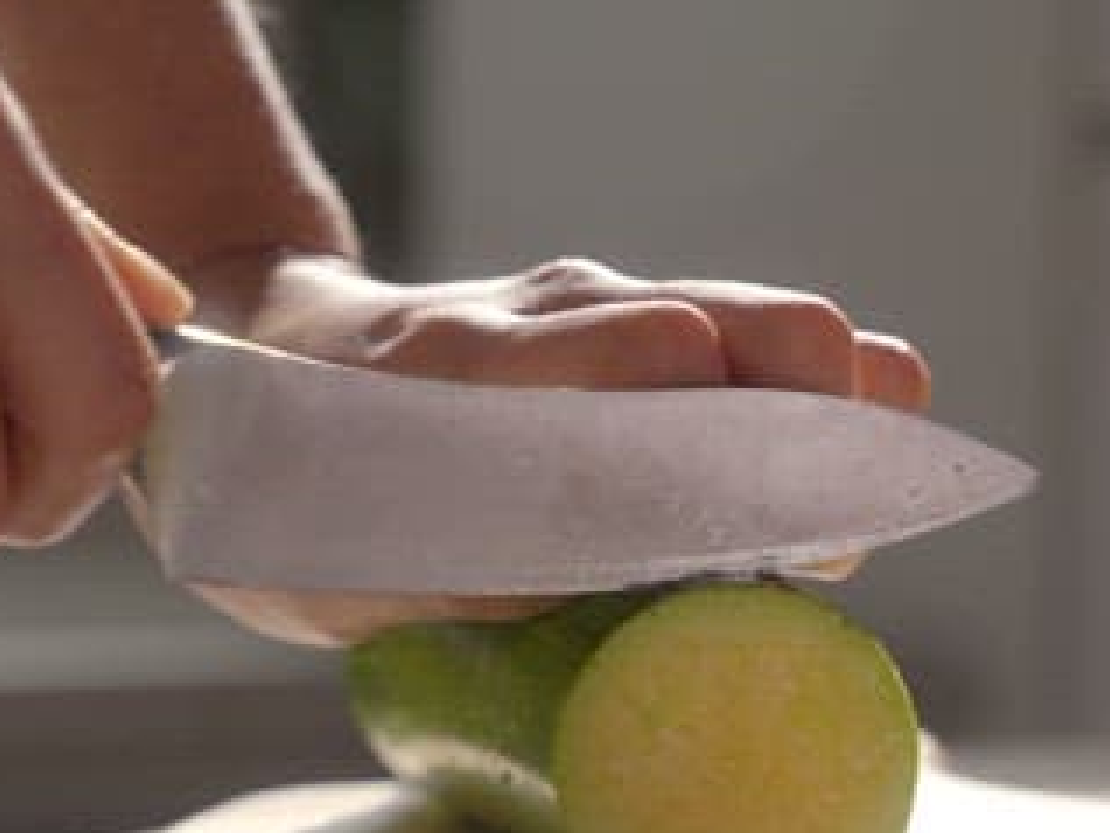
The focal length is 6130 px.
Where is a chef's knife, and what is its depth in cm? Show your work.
Position in the image: (530, 481)
Edges: (138, 474), (1027, 488)
Span in pixels = sqrt((1027 - 138)^2 + (488 - 474)^2) = 889 px
True span: about 18.0 cm
Distance from the camera = focal length * true span / span in pixels = 6130 * 18.0 / 889 = 124.1 cm
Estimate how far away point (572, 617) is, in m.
1.319
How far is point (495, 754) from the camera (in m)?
1.376
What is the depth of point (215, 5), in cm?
149.2
